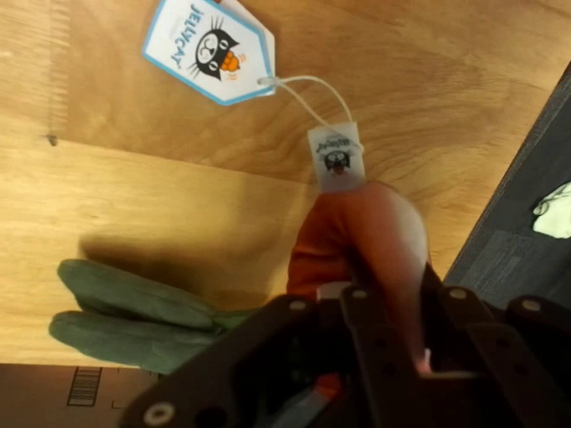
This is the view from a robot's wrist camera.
the red-orange ball at pixel (375, 232) range from camera: 15 centimetres
pixel (187, 278) range from camera: 25 centimetres
pixel (262, 199) depth value: 23 centimetres
viewer distance to the dark green cloth at pixel (137, 297): 22 centimetres
which nearer the small white tag at pixel (208, 50) or pixel (91, 207): the small white tag at pixel (208, 50)
